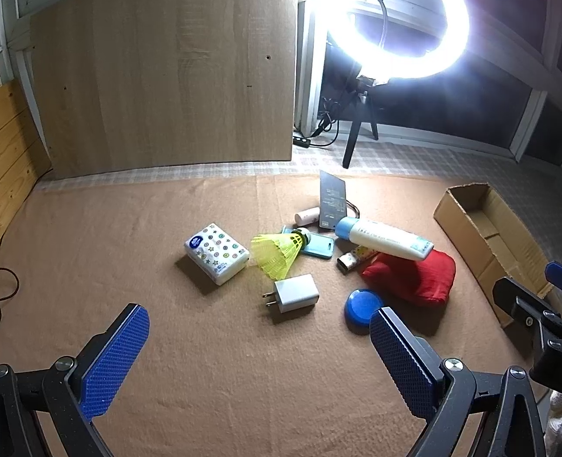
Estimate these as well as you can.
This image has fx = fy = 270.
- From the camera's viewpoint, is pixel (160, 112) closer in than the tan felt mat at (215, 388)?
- nope
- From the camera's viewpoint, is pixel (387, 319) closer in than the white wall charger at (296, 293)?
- yep
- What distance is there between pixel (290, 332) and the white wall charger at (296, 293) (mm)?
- about 46 millimeters
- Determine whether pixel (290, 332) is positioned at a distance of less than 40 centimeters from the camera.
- yep
